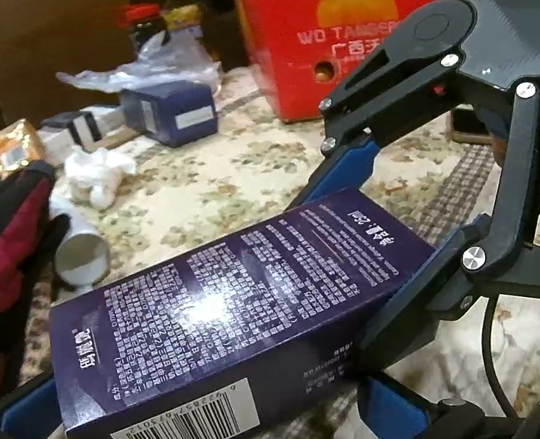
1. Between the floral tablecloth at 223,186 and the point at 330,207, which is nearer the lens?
point at 330,207
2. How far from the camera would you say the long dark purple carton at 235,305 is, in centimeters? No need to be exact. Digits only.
13
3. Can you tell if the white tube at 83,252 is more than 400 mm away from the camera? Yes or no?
No
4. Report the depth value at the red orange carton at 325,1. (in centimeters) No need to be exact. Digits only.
41
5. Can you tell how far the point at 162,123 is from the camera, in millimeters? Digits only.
478
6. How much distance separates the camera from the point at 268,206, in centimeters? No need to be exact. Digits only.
34
